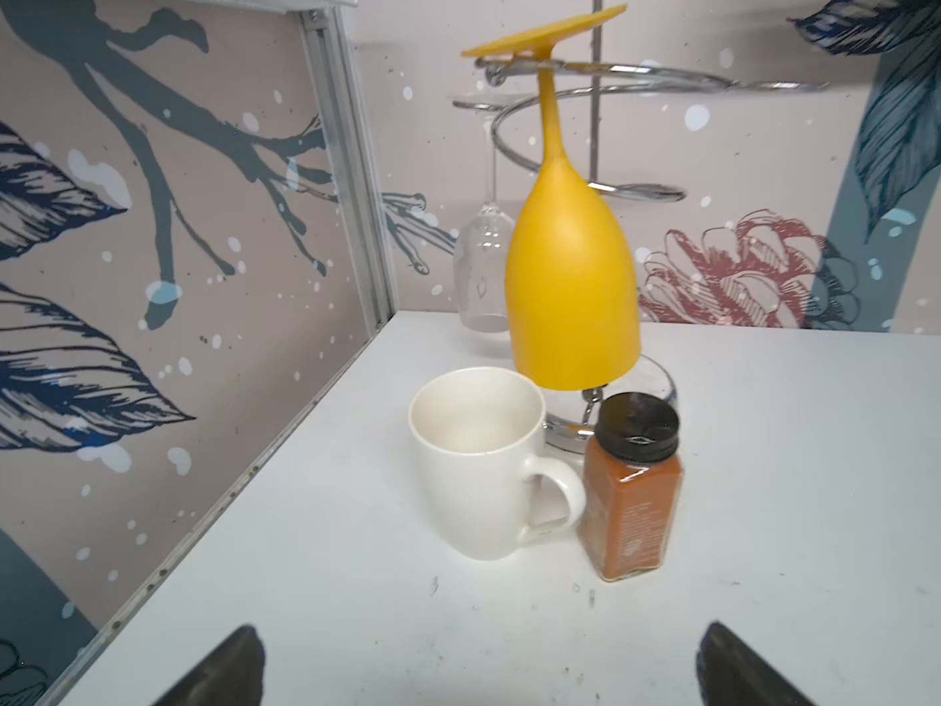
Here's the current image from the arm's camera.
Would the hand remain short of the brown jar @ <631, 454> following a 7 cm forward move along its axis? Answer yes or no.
Yes
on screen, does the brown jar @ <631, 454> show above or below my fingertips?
Above
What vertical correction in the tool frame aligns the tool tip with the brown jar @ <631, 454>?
4.4 cm down
